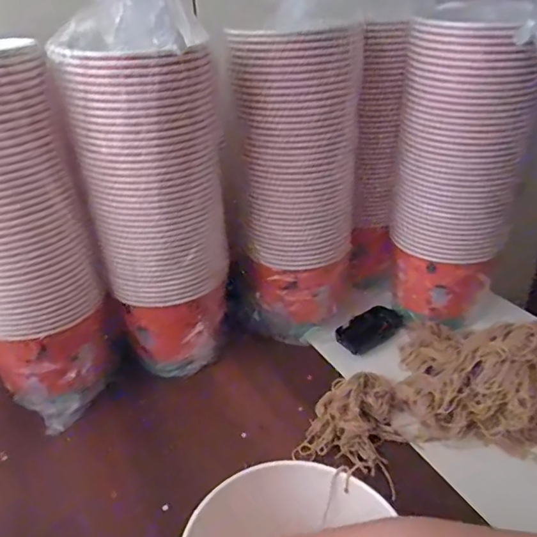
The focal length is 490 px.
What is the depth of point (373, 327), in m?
0.74
